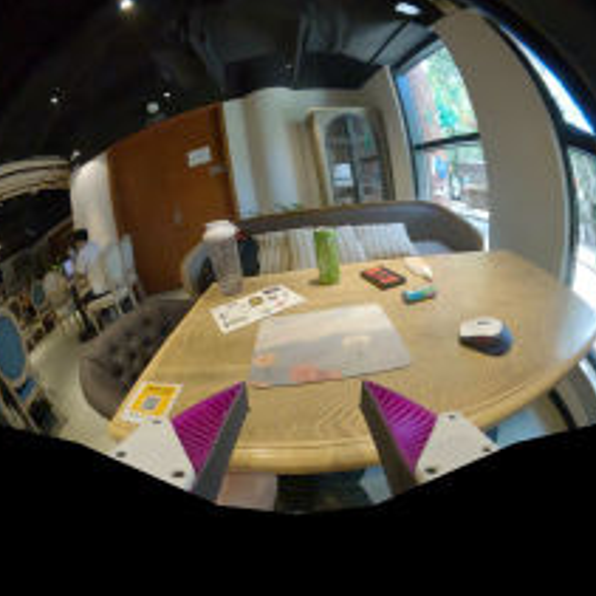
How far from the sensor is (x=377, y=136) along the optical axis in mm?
2390

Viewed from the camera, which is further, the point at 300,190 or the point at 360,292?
the point at 300,190

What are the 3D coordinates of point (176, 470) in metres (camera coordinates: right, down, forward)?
(-0.043, 0.062, 0.062)

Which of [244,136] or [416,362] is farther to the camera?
[244,136]

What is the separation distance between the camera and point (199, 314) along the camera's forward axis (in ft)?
2.066

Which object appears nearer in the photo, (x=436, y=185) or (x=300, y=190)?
(x=436, y=185)

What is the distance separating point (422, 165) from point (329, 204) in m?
1.139

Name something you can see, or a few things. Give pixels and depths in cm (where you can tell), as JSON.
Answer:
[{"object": "rounded wooden table", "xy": [532, 320]}, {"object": "mouse", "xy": [484, 334], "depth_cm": 31.3}, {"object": "green bottle", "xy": [329, 255], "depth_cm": 63.5}]

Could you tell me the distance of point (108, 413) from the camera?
442 millimetres

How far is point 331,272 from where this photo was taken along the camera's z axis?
0.656 metres

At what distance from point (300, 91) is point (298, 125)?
59.8 cm

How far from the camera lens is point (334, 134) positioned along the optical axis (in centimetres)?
233.6

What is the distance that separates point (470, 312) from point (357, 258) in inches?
37.68

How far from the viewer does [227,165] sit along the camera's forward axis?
2.735 m

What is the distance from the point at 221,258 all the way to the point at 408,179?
92.66 inches

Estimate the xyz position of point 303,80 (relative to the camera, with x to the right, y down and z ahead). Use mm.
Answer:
(77, -2784, 2221)

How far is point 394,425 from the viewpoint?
9.7 cm

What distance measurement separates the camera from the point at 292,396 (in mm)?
331
